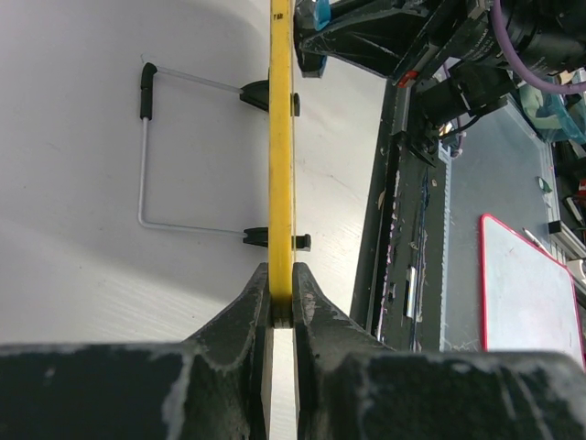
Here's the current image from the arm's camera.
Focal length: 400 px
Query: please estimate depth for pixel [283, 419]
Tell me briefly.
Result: Around 4.5 inches.
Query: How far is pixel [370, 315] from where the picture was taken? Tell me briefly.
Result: Roughly 18.3 inches from the viewpoint.
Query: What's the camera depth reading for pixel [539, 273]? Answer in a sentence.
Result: The depth is 30.1 inches.
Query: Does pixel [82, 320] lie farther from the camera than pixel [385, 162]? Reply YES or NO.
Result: NO
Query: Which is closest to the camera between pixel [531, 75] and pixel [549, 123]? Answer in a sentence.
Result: That would be pixel [531, 75].
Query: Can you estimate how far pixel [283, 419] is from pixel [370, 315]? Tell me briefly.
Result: Somewhere around 14.5 inches.
